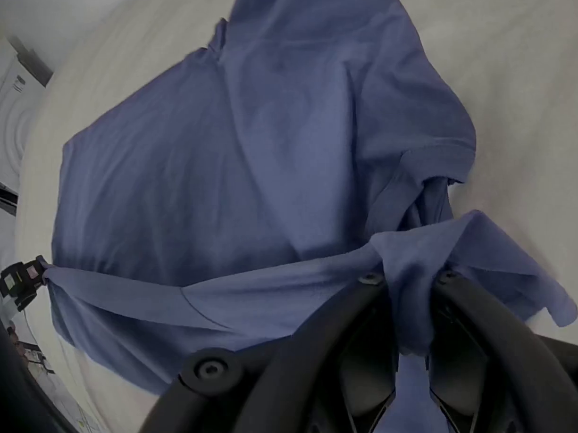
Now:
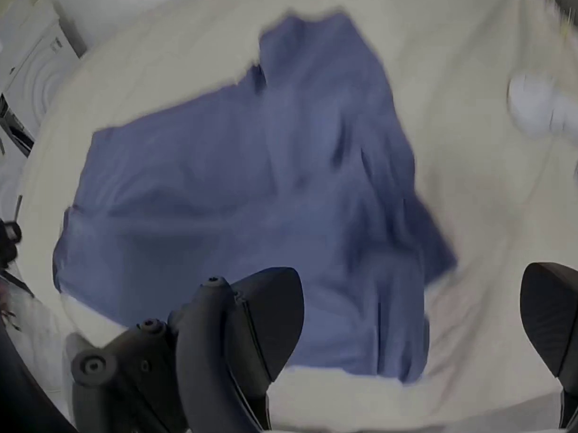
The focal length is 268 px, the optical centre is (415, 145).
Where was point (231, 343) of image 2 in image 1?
on the gripper
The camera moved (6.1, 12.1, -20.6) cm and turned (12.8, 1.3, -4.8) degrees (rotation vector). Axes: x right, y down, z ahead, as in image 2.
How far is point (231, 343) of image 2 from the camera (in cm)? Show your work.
Same point in image 1: it moves with the camera, so can't triangulate
Depth: about 4.7 cm
